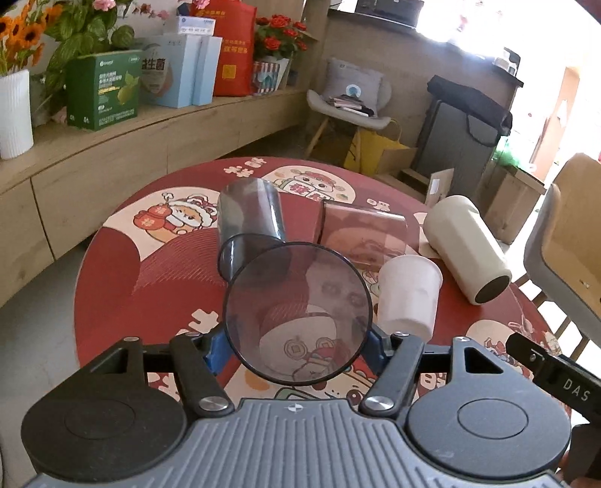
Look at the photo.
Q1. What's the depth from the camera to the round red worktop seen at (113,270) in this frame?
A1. approx. 227 mm

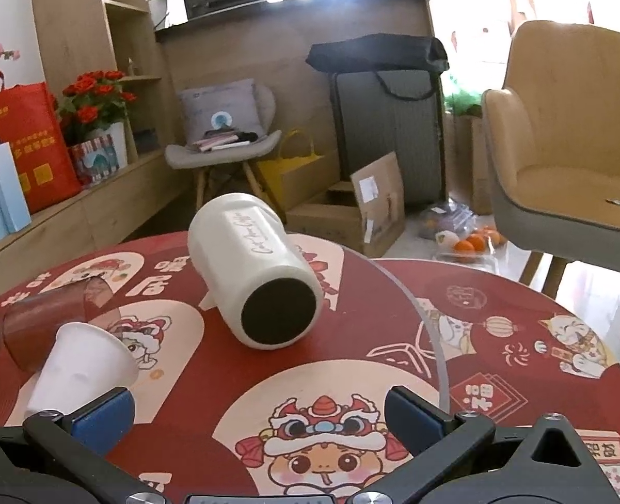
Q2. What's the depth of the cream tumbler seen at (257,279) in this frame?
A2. approx. 245 mm

